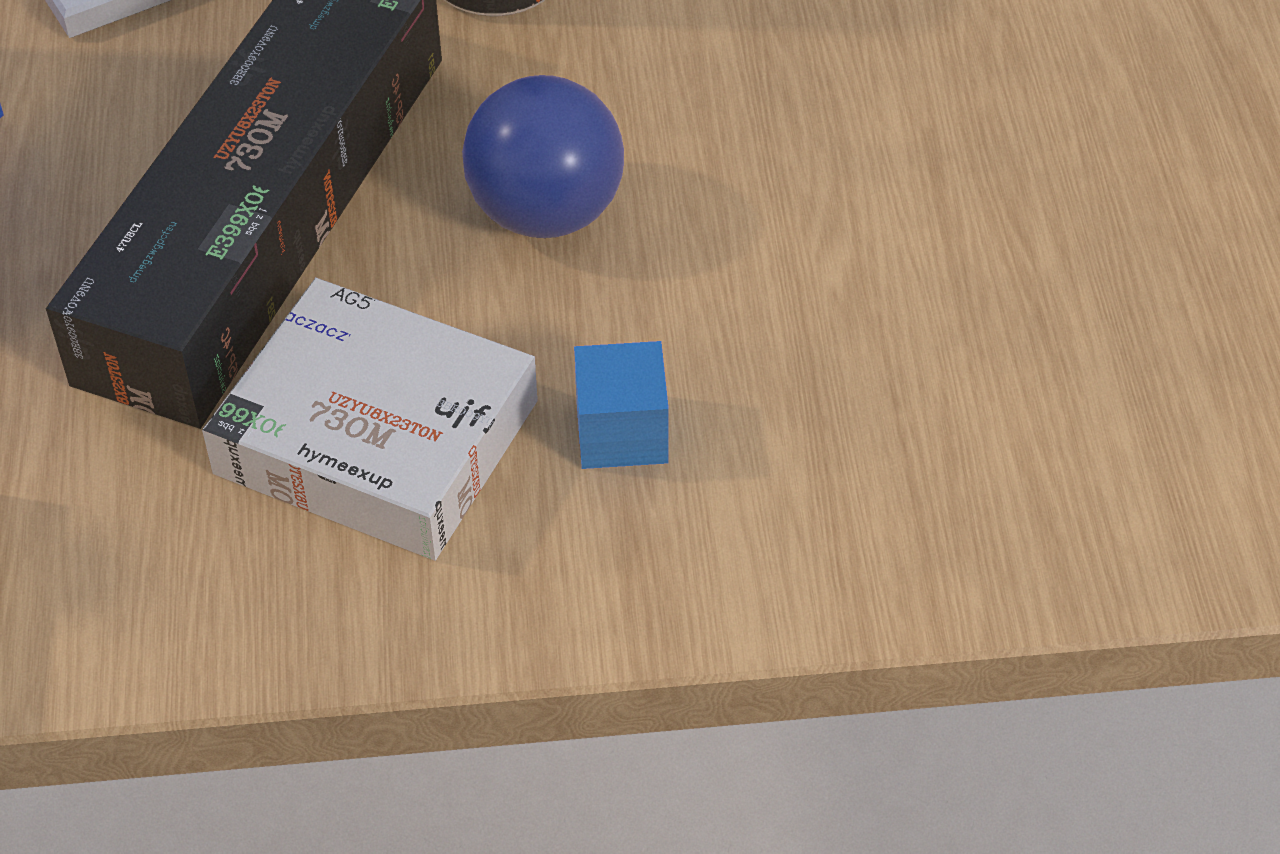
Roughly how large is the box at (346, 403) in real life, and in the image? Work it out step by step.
True size ≈ 8.7 cm
Edges: (249, 366), (497, 463)
Apparent size = √((497 - 249)² + (463 - 366)²) = 266 px
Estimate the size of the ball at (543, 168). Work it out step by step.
True size ≈ 5.6 cm
Edges: (543, 75), (543, 237)
Apparent size = 237 - 75 = 162 px
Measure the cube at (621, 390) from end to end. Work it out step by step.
True size ≈ 4.0 cm
Edges: (618, 344), (626, 465)
Apparent size = √((626 - 618)² + (465 - 344)²) = 121 px
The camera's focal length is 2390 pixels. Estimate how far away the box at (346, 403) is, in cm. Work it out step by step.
Depth = focal length × true size / apparent size = 2390 × 8.7 / 266 = 78.2 cm
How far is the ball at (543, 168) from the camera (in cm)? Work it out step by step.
Depth = focal length × true size / apparent size = 2390 × 5.6 / 162 = 82.6 cm
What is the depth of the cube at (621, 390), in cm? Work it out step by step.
Depth = focal length × true size / apparent size = 2390 × 4.0 / 121 = 79.0 cm
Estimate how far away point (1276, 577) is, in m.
0.760
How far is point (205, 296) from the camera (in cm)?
78.2
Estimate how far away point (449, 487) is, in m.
0.755
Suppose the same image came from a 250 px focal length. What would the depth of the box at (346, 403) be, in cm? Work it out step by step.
Depth = focal length × true size / apparent size = 250 × 8.7 / 266 = 8.2 cm
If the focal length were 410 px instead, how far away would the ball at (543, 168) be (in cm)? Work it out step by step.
Depth = focal length × true size / apparent size = 410 × 5.6 / 162 = 14.2 cm
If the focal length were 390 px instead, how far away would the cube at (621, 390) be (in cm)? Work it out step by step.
Depth = focal length × true size / apparent size = 390 × 4.0 / 121 = 12.9 cm
